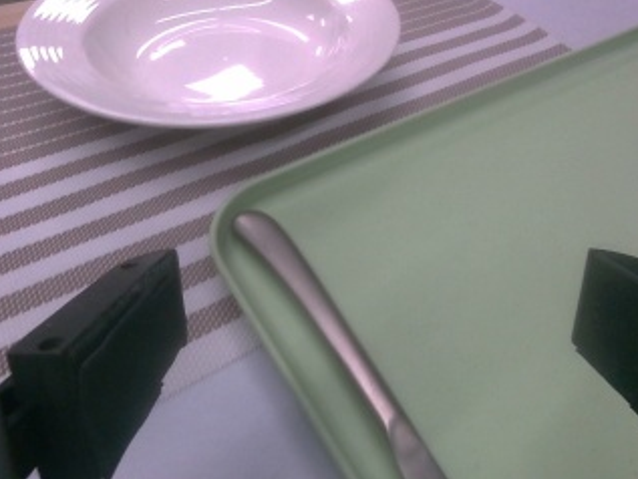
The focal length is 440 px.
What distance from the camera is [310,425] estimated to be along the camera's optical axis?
0.15 metres

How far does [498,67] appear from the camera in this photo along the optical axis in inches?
11.30

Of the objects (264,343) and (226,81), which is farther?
(226,81)

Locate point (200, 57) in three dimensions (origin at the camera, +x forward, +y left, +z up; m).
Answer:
(0.275, 0.074, 0.114)

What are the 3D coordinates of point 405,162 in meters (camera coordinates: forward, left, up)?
(0.223, -0.045, 0.040)

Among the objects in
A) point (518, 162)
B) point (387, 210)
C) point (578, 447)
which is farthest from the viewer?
point (518, 162)

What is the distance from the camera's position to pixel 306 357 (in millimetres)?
161

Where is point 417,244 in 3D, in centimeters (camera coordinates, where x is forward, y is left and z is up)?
(19.3, -4.4, -0.2)

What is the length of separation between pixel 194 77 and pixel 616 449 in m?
0.27

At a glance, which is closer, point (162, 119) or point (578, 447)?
point (578, 447)

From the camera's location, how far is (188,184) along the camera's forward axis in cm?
21.6

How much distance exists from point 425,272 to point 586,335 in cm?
9.8

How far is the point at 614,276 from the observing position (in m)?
0.08

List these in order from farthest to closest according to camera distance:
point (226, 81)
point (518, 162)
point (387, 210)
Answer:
point (226, 81) > point (518, 162) > point (387, 210)

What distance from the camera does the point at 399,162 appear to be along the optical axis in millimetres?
223

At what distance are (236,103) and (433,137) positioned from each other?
109 millimetres

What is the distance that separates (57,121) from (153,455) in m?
0.19

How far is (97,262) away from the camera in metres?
0.19

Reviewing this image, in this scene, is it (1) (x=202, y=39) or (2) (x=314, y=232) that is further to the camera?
(1) (x=202, y=39)

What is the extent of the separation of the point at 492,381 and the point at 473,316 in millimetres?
26

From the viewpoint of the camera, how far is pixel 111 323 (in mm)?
68

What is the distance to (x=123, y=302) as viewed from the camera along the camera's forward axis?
0.07 m

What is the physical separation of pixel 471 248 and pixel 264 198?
0.316 feet
